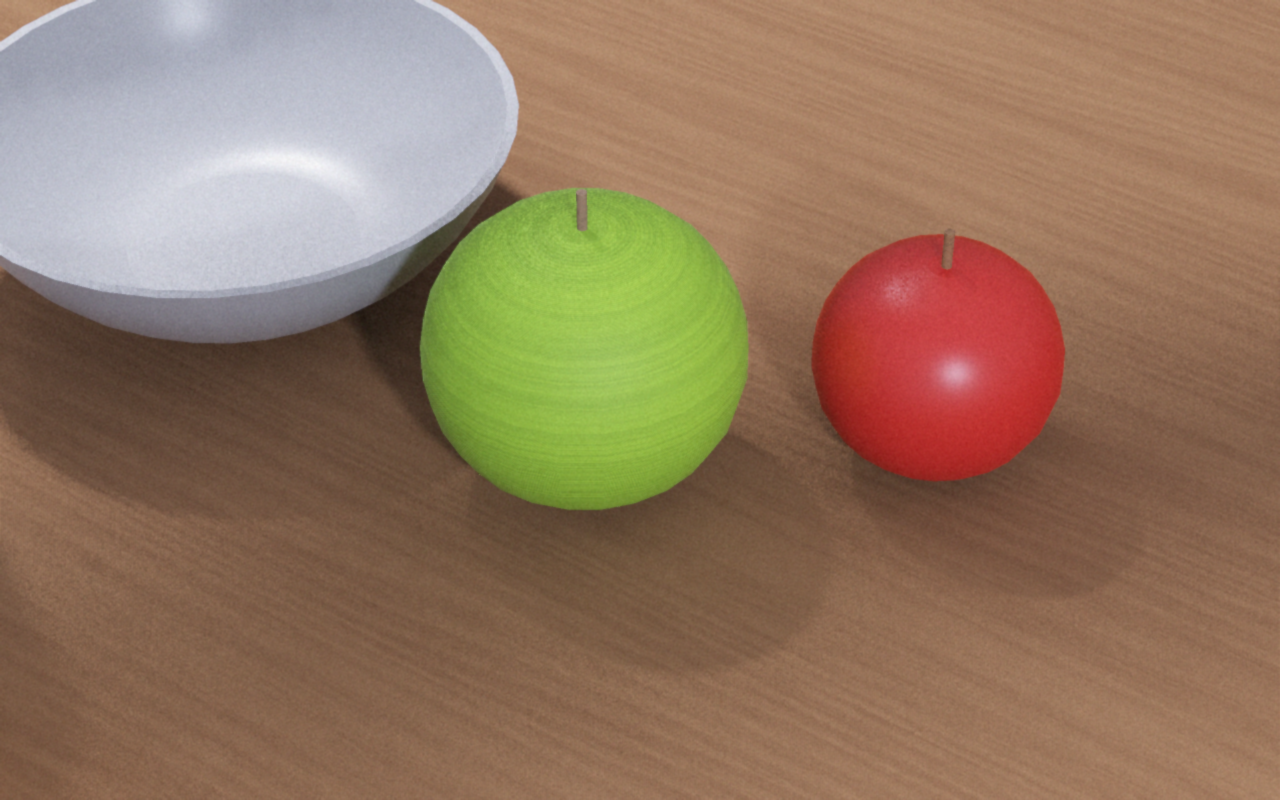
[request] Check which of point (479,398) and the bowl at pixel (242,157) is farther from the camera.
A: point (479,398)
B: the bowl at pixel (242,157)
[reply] B
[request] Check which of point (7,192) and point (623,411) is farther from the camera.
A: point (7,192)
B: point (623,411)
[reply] A
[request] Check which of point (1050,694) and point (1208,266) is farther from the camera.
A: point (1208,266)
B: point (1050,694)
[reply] A
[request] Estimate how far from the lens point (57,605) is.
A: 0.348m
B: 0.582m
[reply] B
